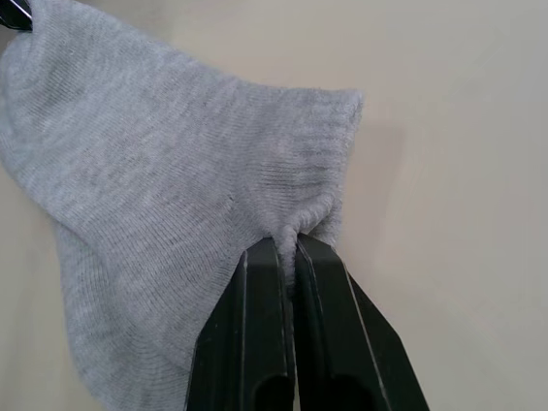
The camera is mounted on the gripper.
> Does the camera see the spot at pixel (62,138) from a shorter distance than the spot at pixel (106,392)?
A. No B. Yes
A.
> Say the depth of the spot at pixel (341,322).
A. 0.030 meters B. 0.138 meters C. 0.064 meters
C.
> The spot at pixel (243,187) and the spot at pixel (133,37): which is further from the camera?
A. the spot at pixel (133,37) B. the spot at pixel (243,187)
A.
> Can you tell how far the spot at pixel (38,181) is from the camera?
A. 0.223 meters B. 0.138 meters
B.
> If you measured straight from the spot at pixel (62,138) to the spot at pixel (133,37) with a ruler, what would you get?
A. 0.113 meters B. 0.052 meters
B.
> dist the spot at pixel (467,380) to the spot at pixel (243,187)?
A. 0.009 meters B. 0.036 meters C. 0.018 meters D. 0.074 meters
D.
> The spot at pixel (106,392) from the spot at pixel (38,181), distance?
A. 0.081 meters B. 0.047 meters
A.
